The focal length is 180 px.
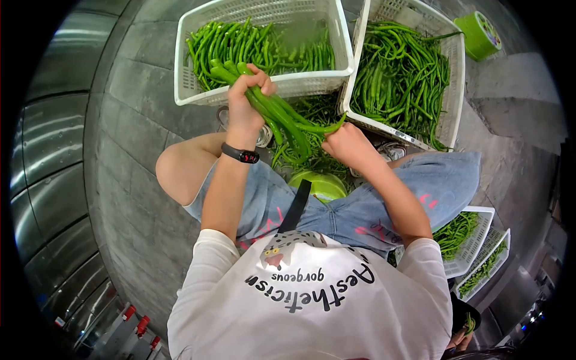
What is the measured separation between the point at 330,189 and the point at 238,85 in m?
0.448

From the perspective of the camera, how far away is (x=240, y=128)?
27.4 cm

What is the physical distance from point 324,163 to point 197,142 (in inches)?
18.57

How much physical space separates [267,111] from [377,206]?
0.319m

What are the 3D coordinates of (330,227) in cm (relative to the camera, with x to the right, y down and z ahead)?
(8.5, 9.5, 39.8)

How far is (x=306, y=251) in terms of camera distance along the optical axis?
27.7 cm

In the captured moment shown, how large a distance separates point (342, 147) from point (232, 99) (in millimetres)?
200

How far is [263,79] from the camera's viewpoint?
0.816 feet

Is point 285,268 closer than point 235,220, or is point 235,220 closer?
point 285,268

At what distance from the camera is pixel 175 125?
78.5cm

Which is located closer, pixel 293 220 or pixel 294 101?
pixel 293 220

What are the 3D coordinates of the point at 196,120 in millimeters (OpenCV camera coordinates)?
(-462, -308, 759)

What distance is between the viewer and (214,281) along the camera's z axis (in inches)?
9.02

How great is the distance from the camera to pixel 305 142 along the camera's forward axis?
330 mm

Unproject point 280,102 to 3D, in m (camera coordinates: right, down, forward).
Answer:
(-0.020, -0.142, 0.294)

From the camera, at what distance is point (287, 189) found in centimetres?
47.0

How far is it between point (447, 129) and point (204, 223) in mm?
728

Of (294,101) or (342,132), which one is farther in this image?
(294,101)

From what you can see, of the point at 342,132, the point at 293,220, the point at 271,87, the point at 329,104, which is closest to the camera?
the point at 271,87

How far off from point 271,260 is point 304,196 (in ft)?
0.741

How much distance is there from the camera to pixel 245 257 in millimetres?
302

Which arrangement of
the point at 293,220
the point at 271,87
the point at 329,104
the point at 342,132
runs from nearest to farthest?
1. the point at 271,87
2. the point at 342,132
3. the point at 293,220
4. the point at 329,104

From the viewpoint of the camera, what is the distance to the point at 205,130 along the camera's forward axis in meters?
0.759
